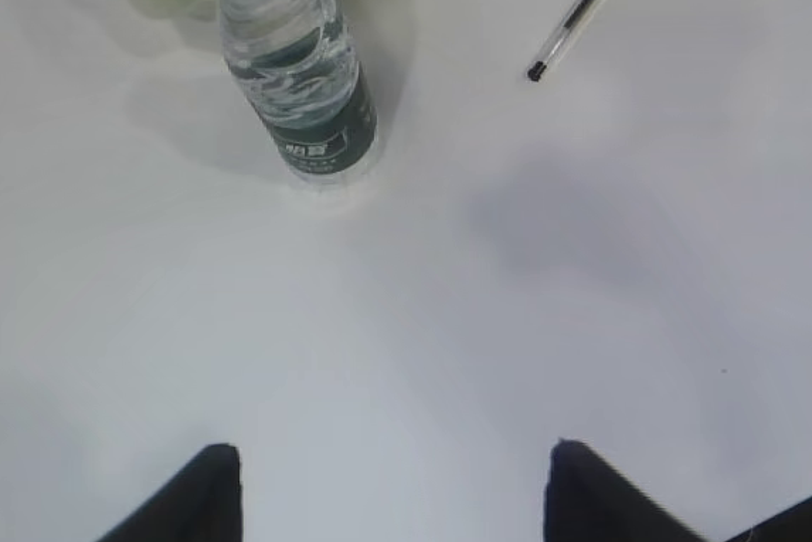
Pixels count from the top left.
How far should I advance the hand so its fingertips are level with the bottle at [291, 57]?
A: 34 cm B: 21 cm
B
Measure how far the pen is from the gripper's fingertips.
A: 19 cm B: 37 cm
B
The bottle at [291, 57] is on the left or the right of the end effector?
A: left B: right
A
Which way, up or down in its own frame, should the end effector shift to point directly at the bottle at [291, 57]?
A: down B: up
B
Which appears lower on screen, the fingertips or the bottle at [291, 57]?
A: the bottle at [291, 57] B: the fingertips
B
